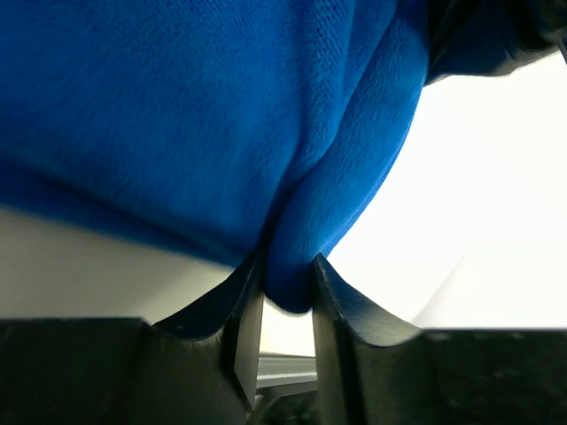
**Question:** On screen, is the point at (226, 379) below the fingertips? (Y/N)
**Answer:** Y

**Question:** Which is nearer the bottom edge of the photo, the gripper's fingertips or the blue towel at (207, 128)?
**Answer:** the gripper's fingertips

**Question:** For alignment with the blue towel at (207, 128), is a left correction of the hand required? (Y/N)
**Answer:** Y

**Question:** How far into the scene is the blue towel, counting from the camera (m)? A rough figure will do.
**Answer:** ~0.10 m

